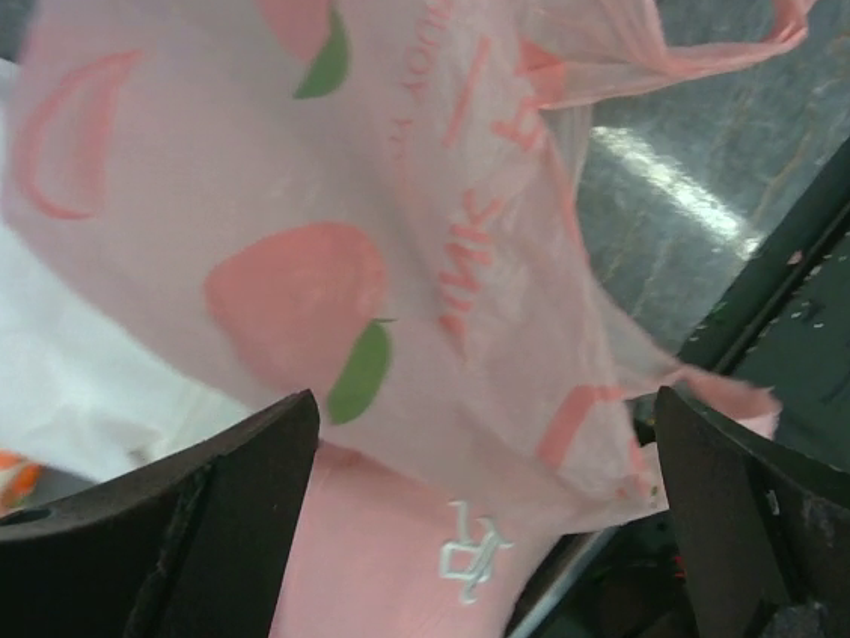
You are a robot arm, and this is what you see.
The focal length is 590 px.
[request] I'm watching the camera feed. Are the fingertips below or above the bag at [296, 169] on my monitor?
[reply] below
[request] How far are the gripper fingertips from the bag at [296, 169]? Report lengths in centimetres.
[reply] roughly 12.6 cm
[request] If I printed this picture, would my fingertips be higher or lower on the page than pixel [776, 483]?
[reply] higher
